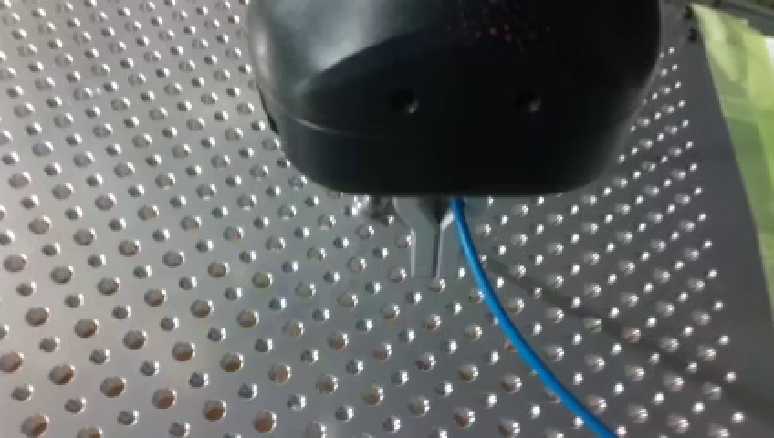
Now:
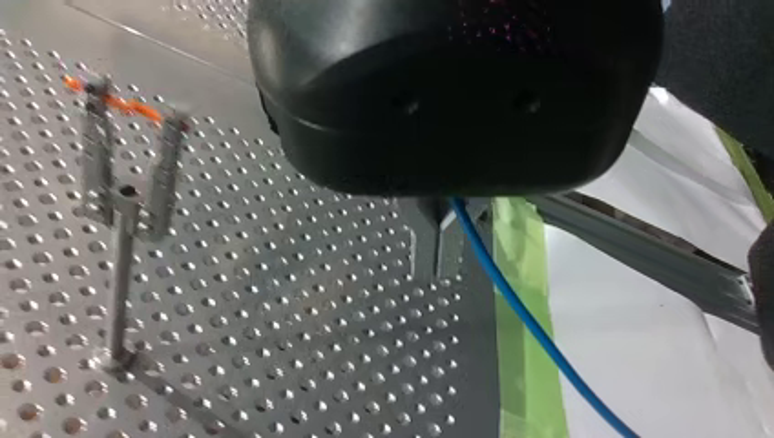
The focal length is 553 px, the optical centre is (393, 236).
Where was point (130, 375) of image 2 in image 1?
[392, 219]
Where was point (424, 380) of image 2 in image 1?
[671, 209]
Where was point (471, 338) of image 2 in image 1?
[711, 165]
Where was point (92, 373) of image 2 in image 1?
[358, 219]
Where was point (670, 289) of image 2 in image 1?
out of view
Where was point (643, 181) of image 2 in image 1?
out of view
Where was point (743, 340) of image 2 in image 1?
out of view
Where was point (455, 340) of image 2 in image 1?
[693, 168]
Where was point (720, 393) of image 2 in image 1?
out of view
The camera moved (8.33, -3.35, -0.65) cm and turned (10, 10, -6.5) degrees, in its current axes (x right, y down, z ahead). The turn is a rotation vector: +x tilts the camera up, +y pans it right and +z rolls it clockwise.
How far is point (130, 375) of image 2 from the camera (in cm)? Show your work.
In image 1: (392, 219)
Lens distortion: small
With the camera's turn undone = (392, 219) rotated by (-10, -10, 6.5) degrees = (290, 311)
Disparity in x = 290 - 130 = 160 px
Pixels from centre = 290 - 393 = -103 px
Depth = (focal length * move right - pixels from centre * move ahead) / disparity = (553 * 8.33 - (-103) * (-0.65)) / 160 = (4606.49 - 66.95) / 160 = 4539.54 / 160 = 28.4 cm
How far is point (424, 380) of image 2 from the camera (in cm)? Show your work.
In image 1: (671, 209)
Lens distortion: small
With the camera's turn undone = (671, 209) rotated by (-10, -10, 6.5) degrees = (557, 329)
Disparity in x = 557 - 424 = 133 px
Pixels from centre = 557 - 393 = 164 px
Depth = (focal length * move right - pixels from centre * move ahead) / disparity = (553 * 8.33 - 164 * (-0.65)) / 133 = (4606.49 - (-106.6)) / 133 = 4713.09 / 133 = 35.4 cm
